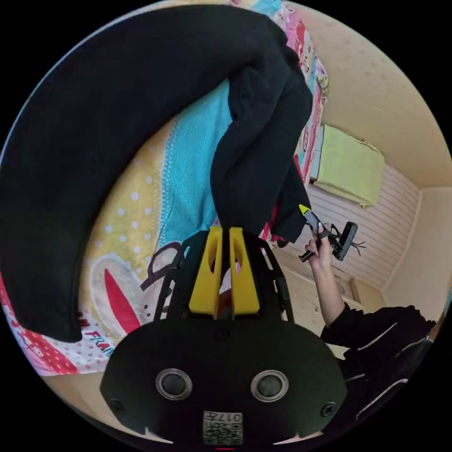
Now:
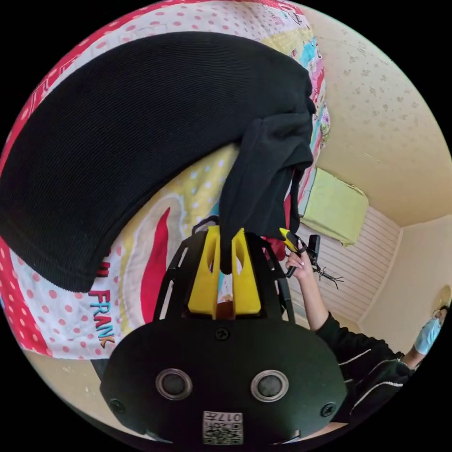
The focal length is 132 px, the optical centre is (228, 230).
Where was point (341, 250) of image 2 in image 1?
[361, 213]
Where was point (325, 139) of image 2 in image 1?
[326, 93]
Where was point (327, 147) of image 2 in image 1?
[330, 101]
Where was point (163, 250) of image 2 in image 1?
[124, 303]
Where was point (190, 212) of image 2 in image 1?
[132, 261]
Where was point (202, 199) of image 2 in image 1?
[139, 243]
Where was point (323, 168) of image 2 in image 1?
[331, 124]
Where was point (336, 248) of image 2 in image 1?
[355, 211]
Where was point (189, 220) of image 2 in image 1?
[136, 268]
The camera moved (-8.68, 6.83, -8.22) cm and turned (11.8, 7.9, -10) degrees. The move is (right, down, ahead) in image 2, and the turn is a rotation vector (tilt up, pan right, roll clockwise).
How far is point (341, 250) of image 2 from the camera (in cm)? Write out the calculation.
Same point in image 1: (361, 213)
Lens distortion: too large to triangulate
Depth by eye ≈ 197.2 cm
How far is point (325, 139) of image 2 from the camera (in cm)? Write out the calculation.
Same point in image 1: (326, 93)
Lens distortion: too large to triangulate
Depth by eye ≈ 97.9 cm
